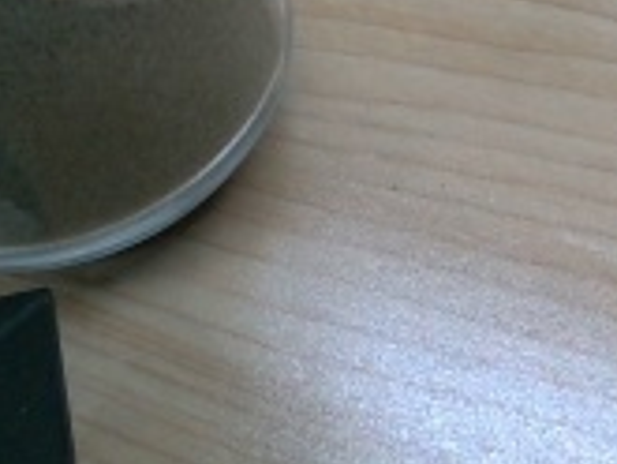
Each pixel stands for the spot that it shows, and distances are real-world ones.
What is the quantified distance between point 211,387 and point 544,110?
74 millimetres

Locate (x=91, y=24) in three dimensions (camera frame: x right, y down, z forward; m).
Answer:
(-0.024, -0.023, 0.095)

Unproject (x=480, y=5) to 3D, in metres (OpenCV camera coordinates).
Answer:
(0.033, -0.043, 0.154)

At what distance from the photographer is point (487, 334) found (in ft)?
0.395

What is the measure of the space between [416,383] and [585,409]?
0.025m

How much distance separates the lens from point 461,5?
15.4cm

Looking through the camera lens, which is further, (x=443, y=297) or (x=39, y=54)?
(x=443, y=297)

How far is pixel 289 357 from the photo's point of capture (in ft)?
0.399

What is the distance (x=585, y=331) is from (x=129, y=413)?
2.70 inches

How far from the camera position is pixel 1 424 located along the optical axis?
0.266ft

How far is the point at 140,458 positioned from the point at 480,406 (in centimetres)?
4.9

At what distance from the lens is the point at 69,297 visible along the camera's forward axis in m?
0.130

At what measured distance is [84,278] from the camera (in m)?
0.131

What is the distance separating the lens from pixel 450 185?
0.441ft

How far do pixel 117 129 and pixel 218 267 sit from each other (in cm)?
3.2

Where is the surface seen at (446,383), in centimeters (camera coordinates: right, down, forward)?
(2.0, 2.2, 11.7)

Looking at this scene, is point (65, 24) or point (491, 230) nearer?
point (65, 24)

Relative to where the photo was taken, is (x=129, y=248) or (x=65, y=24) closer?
(x=65, y=24)

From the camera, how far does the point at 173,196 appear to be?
0.119 metres

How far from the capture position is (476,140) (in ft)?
0.454
